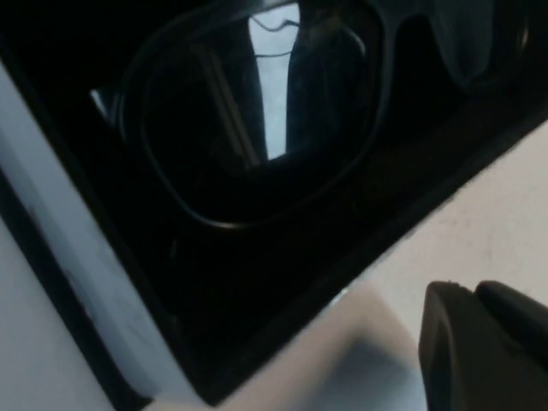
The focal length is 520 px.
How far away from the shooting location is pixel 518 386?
6.1 cm

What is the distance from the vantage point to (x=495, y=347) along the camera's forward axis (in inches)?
3.00

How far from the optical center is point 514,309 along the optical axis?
0.305 feet

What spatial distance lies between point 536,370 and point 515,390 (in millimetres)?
10

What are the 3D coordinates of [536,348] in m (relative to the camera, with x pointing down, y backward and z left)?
(0.021, -0.081, -0.041)

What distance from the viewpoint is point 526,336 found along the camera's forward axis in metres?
0.09

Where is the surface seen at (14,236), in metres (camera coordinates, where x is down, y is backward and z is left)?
(0.006, -0.127, 0.062)

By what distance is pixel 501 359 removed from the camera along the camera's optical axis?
0.07m

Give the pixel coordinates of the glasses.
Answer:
[257,111]

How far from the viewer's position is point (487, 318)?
0.289ft

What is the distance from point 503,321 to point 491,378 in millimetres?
29

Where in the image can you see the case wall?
(94,282)

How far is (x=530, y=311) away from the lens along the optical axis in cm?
9.2

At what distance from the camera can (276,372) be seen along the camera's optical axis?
0.478 ft
